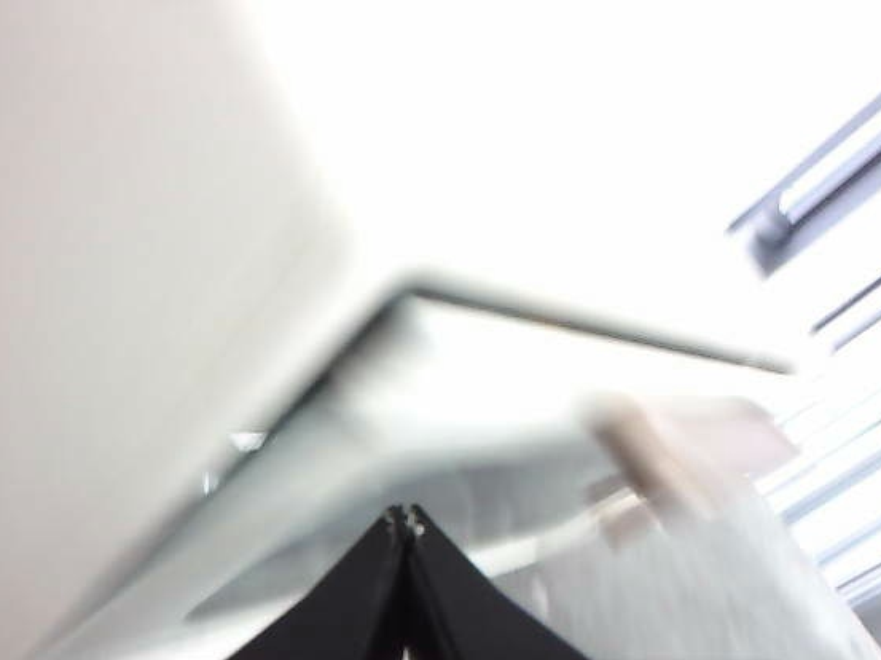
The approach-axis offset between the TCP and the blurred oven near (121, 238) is 0.033 m.
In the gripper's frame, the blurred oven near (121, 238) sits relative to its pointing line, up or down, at 0.049 m up.
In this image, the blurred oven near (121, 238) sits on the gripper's left.
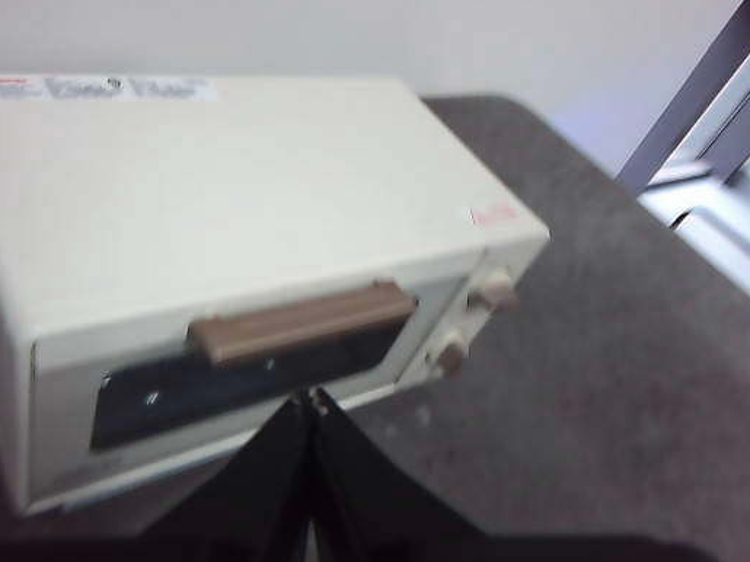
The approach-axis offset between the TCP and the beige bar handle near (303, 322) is 0.222 m.
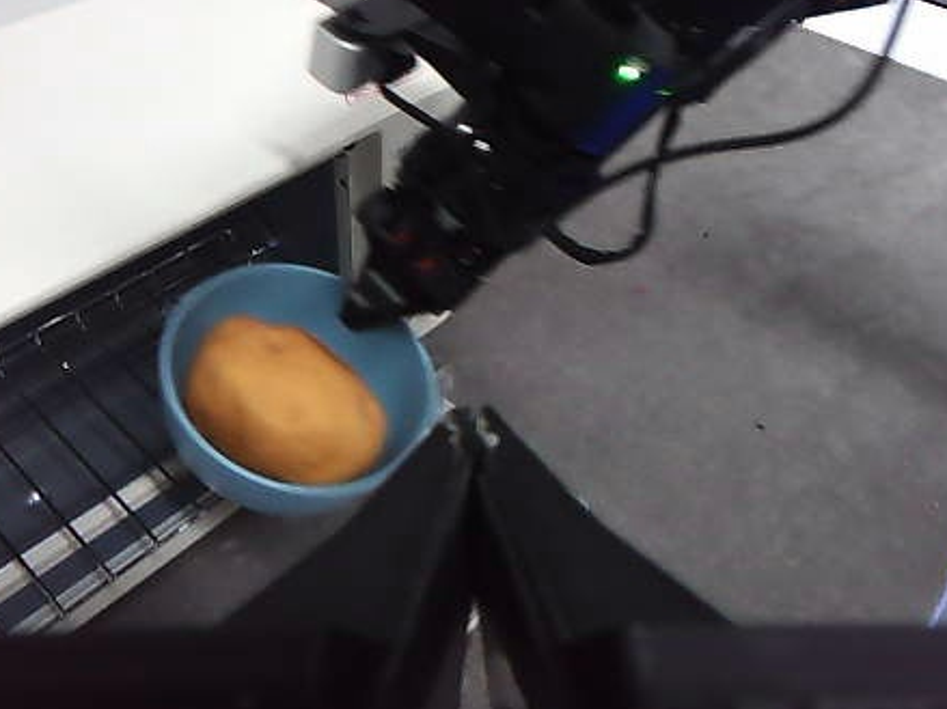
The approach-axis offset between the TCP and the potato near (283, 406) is 0.291 m.
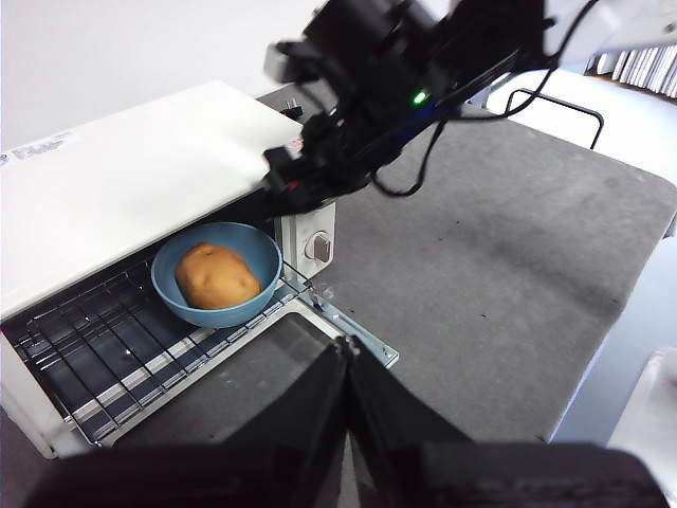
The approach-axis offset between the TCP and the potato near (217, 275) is 0.318 m.
